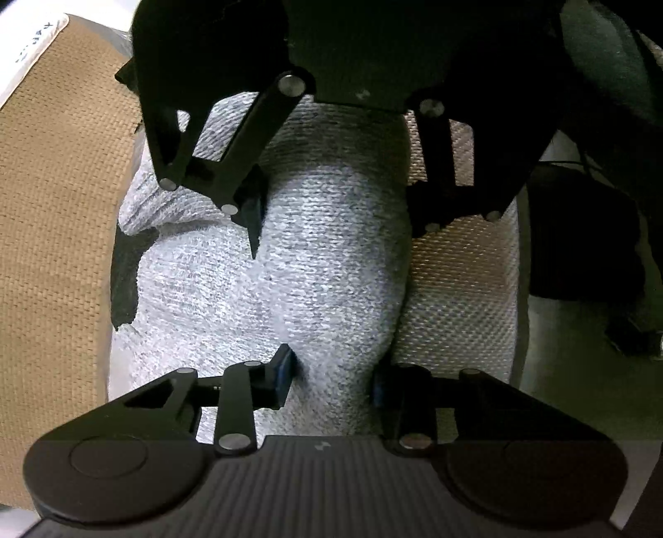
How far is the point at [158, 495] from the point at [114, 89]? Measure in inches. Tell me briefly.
28.5 in or so.
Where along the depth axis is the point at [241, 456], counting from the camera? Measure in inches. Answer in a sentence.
It's 2.4 in away.
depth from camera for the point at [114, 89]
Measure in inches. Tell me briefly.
Somewhere near 17.0 in.
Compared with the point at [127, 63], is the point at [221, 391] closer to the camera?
Yes.
